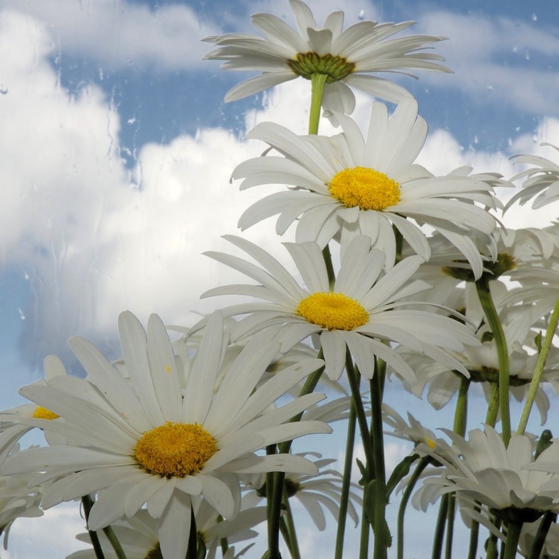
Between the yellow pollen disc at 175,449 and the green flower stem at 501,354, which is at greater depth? The green flower stem
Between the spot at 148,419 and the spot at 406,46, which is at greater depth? The spot at 406,46
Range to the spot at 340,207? 43.2 centimetres
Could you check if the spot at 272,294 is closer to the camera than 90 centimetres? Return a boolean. True
